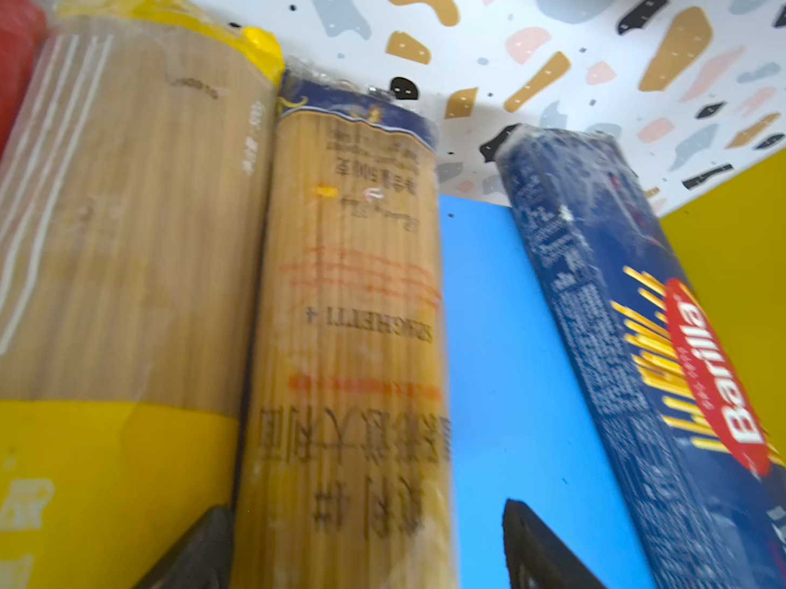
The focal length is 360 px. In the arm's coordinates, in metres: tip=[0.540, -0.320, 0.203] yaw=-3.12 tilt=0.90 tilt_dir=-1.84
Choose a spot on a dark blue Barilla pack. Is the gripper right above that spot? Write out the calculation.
Dark blue Barilla pack: at (644, 345)
Going straight down, the gripper lands at: (357, 527)
Error right in the picture ≈ 0.131 m
Error up in the picture ≈ 0.062 m
Picture right, in the arm's axes = (cos(yaw), sin(yaw)) = (cos(-3.12), sin(-3.12)) = (-1.000, -0.022)
Picture up, in the arm's axes = (-sin(yaw), cos(yaw)) = (0.022, -1.000)
Move = error right × picture right + error up × picture up = 0.131 × (-1.000, -0.022) + 0.062 × (0.022, -1.000) = (-0.130, -0.065) m
Goal = tip + move = (0.540, -0.320) + (-0.130, -0.065) = (0.410, -0.385) m
Length of the move = √((-0.130)² + (-0.065)²) = 0.145 m
Lined up (within 0.02 m)? 0.145 ≥ 0.02, so no
